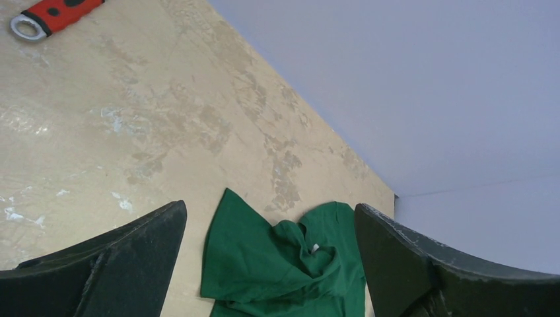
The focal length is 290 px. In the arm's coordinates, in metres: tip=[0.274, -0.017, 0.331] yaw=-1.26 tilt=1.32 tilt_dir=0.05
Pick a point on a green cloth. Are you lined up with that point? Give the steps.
Green cloth: pixel (267, 277)
Where the gripper would land if lowered vertically: (95, 242)
Offset right in the picture ≈ 0.238 m
Offset up in the picture ≈ -0.042 m
Picture right, in the arm's axes = (cos(yaw), sin(yaw)) = (cos(-1.26), sin(-1.26)) = (0.306, -0.952)
Picture up, in the arm's axes = (-sin(yaw), cos(yaw)) = (0.952, 0.306)
Move = offset right × picture right + offset up × picture up = 0.238 × (0.306, -0.952) + (-0.042) × (0.952, 0.306) = (0.033, -0.239) m
Target = tip + move = (0.274, -0.017) + (0.033, -0.239) = (0.307, -0.256) m
Distance to move = √(0.033² + (-0.239)²) = 0.241 m
Lined up (within 0.02 m)? 0.241 ≥ 0.02, so no
